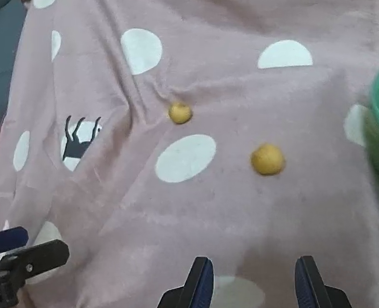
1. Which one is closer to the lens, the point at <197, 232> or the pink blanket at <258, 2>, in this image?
The point at <197, 232>.
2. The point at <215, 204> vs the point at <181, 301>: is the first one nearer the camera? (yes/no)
No.
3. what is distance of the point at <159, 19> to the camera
15.6 inches.
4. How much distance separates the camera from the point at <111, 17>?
15.8 inches.
